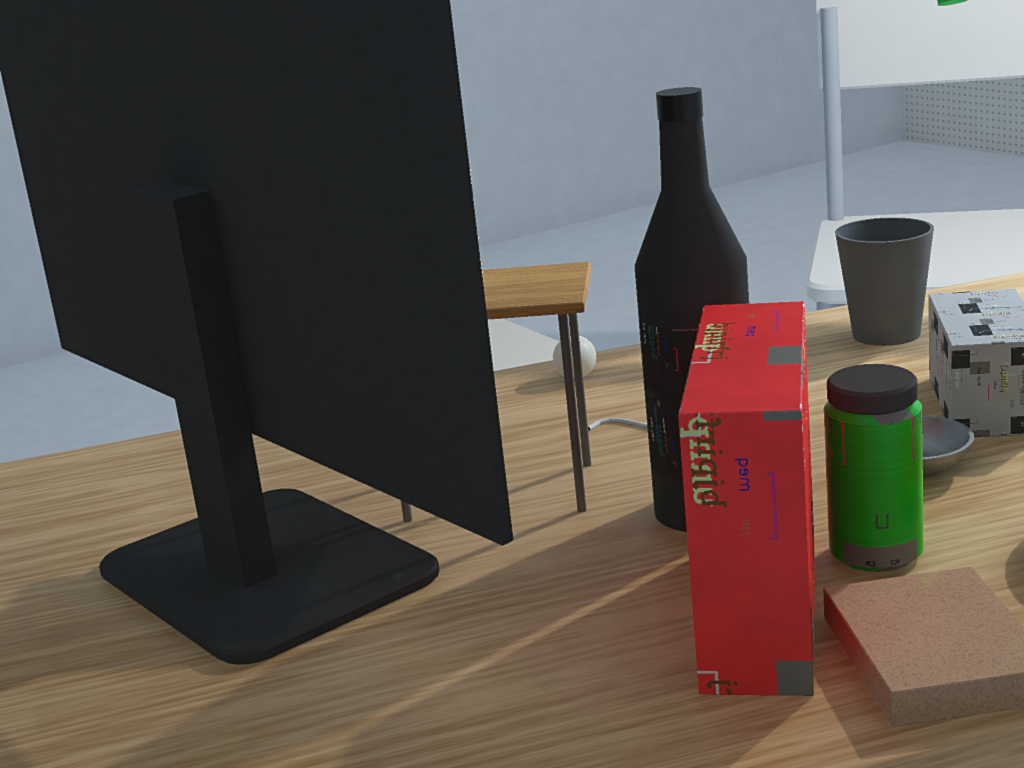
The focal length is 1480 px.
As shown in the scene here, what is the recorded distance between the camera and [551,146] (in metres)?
4.55

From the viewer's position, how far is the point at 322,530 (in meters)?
1.08

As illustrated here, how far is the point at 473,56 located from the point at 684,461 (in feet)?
12.11

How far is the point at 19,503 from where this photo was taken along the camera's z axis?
1219 millimetres

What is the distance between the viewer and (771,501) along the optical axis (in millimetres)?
790

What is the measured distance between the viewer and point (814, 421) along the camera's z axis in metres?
1.20

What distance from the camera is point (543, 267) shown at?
44.00 inches

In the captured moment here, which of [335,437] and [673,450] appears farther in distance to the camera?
[673,450]

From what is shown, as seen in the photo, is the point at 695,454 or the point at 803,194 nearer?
the point at 695,454

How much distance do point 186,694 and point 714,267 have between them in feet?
1.41

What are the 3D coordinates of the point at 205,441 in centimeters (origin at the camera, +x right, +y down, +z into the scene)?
(-20.4, 3.8, 98.6)

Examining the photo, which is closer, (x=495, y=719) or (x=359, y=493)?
(x=495, y=719)

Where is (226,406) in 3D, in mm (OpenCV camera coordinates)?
(-187, 15, 968)

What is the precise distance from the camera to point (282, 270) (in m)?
0.89

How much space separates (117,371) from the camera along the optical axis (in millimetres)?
1143

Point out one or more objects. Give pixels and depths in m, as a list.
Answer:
- monitor (269, 283): 0.906 m

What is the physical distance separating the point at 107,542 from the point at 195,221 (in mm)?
317

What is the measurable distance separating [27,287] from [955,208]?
8.584 feet
